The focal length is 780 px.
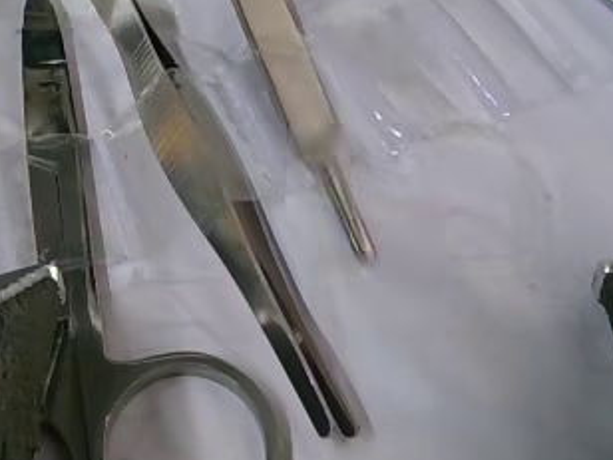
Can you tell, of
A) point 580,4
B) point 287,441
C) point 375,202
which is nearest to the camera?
point 287,441

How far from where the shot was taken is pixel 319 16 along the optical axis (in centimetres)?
15.0

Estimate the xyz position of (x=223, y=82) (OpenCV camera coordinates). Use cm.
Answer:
(-1.5, -2.6, 14.0)

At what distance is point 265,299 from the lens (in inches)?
4.31

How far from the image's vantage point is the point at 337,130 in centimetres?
12.9

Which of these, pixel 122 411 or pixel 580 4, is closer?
pixel 122 411

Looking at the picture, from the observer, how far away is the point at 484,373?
10.0 cm

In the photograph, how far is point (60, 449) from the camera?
9.4 centimetres

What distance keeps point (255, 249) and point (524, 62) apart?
59mm

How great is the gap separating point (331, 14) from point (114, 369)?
0.083 metres

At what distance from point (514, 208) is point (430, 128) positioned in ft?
0.066

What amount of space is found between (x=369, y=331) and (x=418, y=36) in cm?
6.3

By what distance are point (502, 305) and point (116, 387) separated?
0.171 feet

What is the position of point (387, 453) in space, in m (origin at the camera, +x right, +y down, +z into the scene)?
(0.010, 0.027, 0.095)

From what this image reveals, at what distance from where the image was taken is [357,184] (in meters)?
0.122

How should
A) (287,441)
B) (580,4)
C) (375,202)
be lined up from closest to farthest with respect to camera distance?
(287,441)
(375,202)
(580,4)

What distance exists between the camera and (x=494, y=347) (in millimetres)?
103

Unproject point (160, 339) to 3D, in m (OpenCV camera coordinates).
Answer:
(-0.020, 0.015, 0.107)

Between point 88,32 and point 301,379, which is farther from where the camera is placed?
point 88,32

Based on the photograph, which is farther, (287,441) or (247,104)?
(247,104)

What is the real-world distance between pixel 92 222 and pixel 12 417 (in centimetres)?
3.7

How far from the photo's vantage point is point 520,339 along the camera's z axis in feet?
0.338

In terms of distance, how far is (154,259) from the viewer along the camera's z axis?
115 mm
